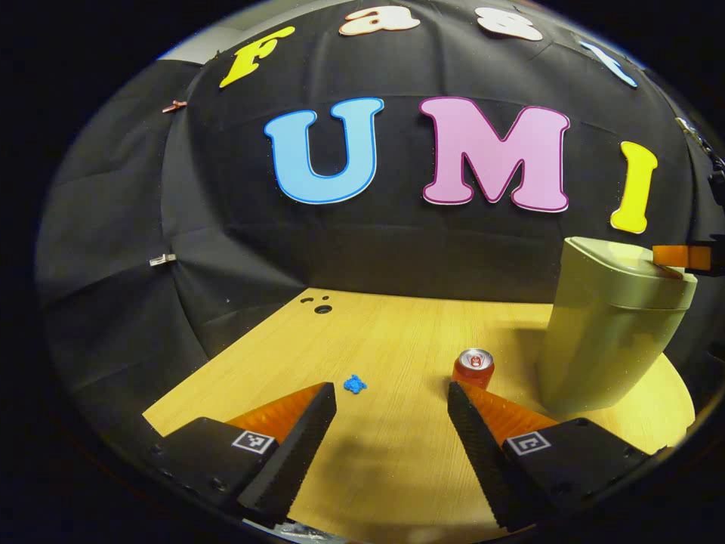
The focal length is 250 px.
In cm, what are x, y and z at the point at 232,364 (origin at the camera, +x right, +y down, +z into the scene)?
(-29.9, 23.1, 45.5)

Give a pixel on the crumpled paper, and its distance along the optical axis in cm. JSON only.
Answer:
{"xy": [355, 384], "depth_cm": 38.6}

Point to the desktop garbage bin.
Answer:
[606,332]

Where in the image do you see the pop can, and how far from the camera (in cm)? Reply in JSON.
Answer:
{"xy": [474, 368], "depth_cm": 28.3}

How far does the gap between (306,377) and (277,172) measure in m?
0.59

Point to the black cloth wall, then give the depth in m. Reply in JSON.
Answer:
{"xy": [205, 227], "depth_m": 0.703}

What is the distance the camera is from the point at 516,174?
0.41 m

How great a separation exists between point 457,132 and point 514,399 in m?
0.61

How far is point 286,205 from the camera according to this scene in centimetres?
64.7

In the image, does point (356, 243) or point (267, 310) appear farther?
point (267, 310)

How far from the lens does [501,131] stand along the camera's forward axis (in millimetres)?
375

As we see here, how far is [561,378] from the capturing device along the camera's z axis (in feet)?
0.74

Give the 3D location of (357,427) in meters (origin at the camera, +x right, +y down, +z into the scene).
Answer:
(-0.015, 0.268, 0.299)

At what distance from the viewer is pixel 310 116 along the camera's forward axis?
0.49 m

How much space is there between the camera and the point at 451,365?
41.8 cm

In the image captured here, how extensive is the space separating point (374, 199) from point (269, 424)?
56.2 centimetres

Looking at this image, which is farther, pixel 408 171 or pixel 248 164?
pixel 248 164

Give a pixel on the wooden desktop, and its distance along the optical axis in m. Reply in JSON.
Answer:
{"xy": [395, 332], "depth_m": 0.551}

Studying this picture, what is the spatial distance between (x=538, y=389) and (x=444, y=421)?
0.19 metres

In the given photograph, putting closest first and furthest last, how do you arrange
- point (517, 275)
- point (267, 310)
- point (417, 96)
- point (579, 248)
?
1. point (579, 248)
2. point (417, 96)
3. point (517, 275)
4. point (267, 310)

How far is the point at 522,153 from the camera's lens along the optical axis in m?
0.38

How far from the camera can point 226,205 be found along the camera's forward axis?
0.71 meters
